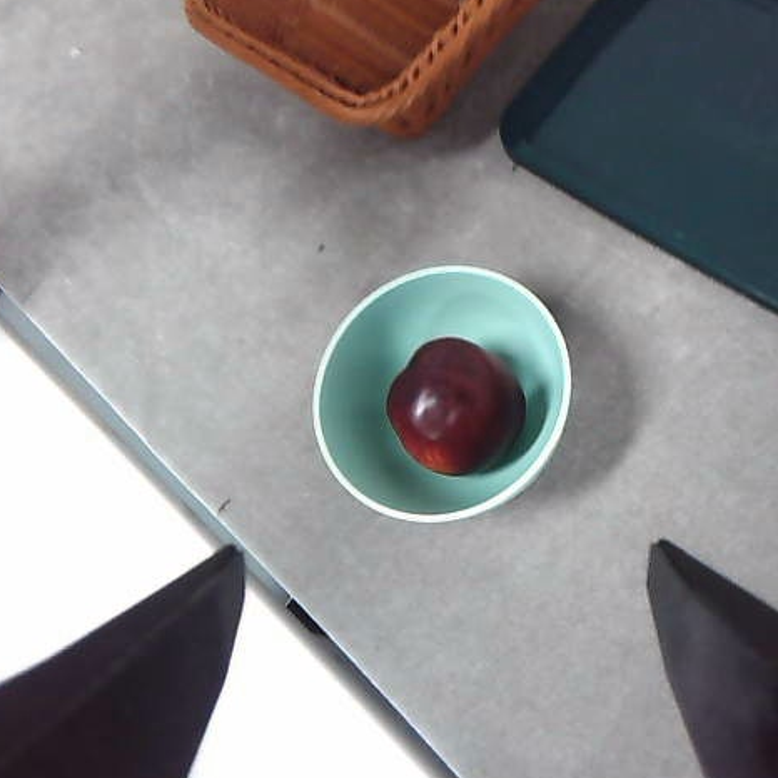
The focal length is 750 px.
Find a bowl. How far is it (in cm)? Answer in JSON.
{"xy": [348, 441], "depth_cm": 35.1}
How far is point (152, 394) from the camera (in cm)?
44.6
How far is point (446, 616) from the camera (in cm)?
35.6
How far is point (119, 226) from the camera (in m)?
0.50
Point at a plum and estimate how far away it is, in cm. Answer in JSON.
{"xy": [453, 403], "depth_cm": 32.5}
